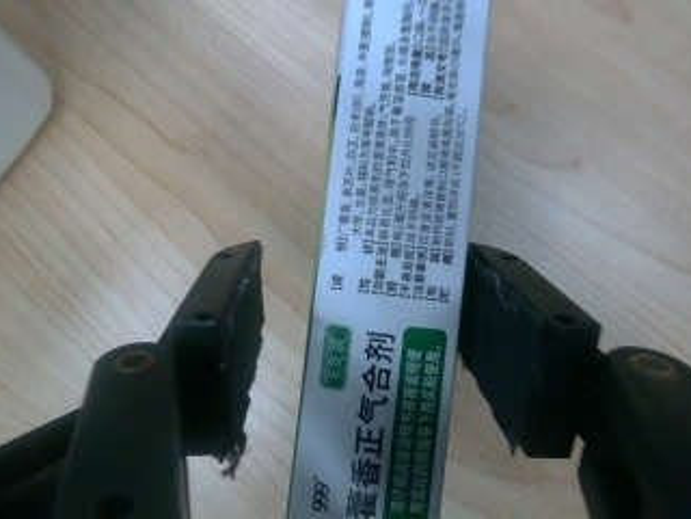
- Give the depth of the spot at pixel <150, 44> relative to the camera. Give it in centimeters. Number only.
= 18.0
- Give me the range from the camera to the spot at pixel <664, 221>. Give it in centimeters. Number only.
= 18.7
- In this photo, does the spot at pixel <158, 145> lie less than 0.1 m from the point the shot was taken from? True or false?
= false
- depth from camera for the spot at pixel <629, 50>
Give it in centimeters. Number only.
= 18.9
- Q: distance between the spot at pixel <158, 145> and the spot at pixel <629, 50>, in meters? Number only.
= 0.187
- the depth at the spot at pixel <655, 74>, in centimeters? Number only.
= 18.9
